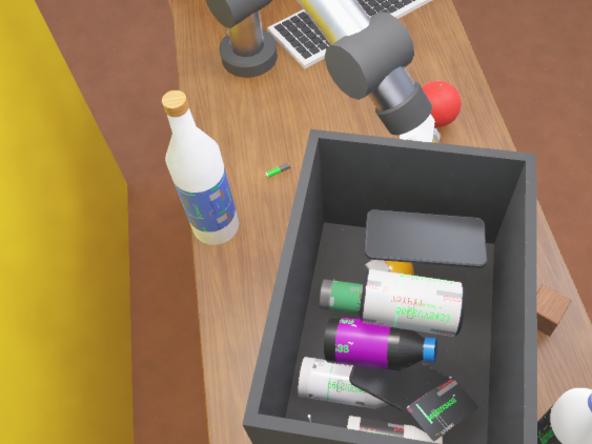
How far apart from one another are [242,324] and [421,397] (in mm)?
286

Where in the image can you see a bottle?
[576, 428]

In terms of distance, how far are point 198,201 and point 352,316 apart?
0.284m

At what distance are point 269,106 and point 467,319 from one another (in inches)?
20.82

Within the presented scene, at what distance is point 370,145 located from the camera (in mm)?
865

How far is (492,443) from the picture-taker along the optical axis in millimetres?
817

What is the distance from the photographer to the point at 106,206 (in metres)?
1.674

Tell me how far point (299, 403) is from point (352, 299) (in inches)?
6.44

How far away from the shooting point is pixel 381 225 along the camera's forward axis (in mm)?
878

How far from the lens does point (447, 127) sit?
114.5cm

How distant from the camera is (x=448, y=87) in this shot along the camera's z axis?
1.098 m

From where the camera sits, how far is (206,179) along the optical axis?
907 mm

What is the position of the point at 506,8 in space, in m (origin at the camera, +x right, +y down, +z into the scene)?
(0.736, -0.745, 2.239)

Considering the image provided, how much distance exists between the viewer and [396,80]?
86.7 centimetres

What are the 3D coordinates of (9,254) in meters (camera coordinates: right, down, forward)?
(-0.451, 0.051, 1.044)
